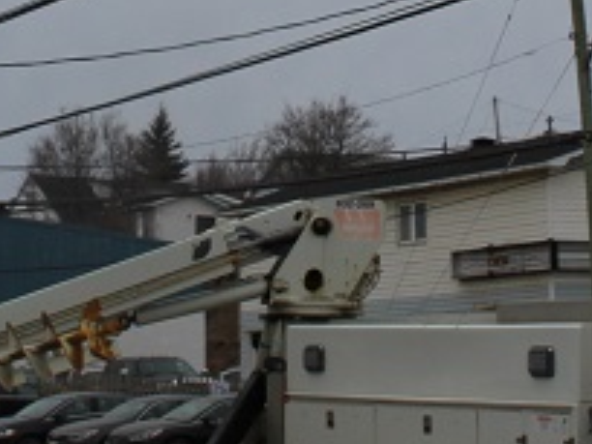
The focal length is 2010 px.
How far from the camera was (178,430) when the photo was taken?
37985 millimetres

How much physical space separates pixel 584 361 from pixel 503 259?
33488mm

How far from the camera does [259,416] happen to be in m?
15.7

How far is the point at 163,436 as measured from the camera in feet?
124

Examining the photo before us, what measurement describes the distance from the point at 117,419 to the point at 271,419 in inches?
971

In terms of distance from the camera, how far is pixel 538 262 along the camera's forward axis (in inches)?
1789

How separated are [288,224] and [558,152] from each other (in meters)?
31.9

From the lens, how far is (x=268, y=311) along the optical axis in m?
15.5

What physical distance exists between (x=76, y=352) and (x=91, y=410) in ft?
87.0

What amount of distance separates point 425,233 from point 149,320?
3448cm

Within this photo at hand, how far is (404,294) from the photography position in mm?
49776

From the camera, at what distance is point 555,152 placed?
153 ft

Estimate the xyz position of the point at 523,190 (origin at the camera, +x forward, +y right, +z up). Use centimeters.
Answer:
(4740, 533, 74)

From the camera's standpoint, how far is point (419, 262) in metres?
49.6

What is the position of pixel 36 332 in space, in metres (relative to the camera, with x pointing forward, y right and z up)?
(15.76, -2.05, -0.87)

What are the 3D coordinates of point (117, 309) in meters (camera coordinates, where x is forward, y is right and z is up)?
(15.59, -1.39, -0.68)

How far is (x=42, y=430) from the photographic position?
41.3m

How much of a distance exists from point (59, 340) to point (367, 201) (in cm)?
265
